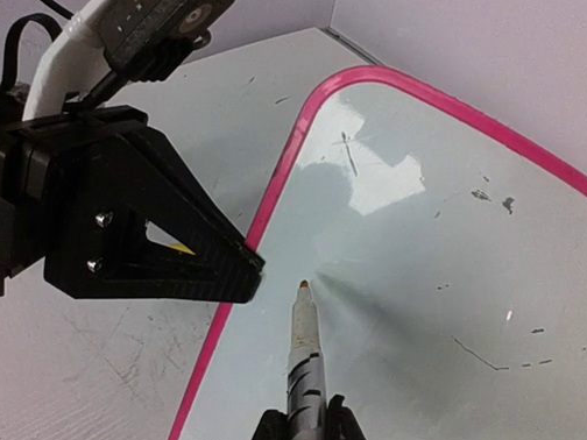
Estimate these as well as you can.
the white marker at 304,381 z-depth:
9.2 centimeters
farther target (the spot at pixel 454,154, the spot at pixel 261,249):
the spot at pixel 261,249
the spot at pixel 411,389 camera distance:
14.3 centimeters
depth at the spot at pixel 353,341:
14.9 centimeters
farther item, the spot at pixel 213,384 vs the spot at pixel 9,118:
the spot at pixel 213,384
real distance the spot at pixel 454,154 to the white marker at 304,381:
8.6 centimeters
